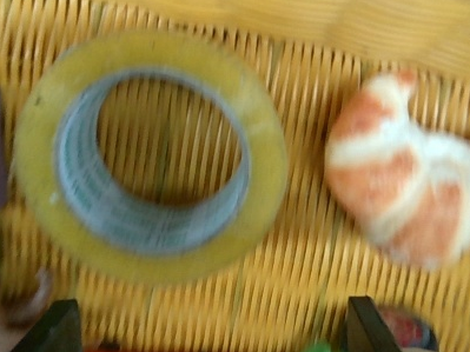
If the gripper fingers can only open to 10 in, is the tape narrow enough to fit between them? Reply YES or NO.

YES

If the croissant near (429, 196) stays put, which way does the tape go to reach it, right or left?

right

